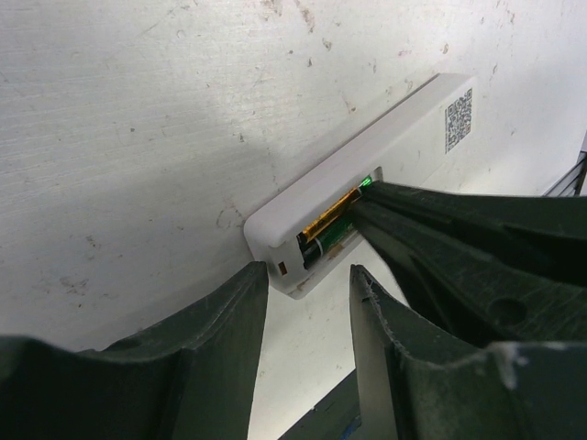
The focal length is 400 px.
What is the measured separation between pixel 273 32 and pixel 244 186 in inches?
2.08

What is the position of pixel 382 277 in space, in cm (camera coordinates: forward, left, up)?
(24.6, -5.6, -3.6)

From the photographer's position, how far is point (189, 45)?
0.114 metres

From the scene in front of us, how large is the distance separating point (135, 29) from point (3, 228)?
0.191 feet

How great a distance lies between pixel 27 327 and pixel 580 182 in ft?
2.619

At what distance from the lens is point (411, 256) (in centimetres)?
13.0

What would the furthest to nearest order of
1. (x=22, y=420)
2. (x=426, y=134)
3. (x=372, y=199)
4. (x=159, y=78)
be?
(x=426, y=134) > (x=372, y=199) > (x=159, y=78) > (x=22, y=420)

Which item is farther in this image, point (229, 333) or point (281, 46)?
point (281, 46)

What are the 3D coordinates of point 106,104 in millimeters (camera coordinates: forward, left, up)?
(105, 48, 29)

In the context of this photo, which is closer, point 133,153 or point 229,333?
point 229,333

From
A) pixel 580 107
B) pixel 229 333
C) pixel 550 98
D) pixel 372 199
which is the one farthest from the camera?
pixel 580 107

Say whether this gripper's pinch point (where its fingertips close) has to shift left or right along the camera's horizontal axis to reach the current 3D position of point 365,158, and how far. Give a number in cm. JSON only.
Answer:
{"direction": "right", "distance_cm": 2.4}

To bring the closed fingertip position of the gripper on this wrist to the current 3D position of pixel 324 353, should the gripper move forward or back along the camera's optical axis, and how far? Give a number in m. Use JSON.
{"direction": "forward", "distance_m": 0.077}

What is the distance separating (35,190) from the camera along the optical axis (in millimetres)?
100

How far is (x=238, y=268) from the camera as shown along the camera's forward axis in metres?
0.156

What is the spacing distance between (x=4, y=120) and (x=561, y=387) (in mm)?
111

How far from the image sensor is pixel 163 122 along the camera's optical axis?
11.7cm

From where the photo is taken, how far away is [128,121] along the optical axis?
11.0cm

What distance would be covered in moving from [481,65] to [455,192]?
0.285 feet

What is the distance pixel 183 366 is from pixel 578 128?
2.048 feet

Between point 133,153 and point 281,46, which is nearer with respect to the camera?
point 133,153

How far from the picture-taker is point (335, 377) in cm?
24.6

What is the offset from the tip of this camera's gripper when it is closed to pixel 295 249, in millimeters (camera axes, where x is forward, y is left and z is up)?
(-3, 5, 8)

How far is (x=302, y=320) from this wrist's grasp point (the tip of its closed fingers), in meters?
0.060

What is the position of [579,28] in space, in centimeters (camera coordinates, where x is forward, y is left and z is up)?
(37.0, -28.2, 18.9)

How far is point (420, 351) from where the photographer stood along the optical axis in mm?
69

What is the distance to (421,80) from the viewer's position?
203 millimetres
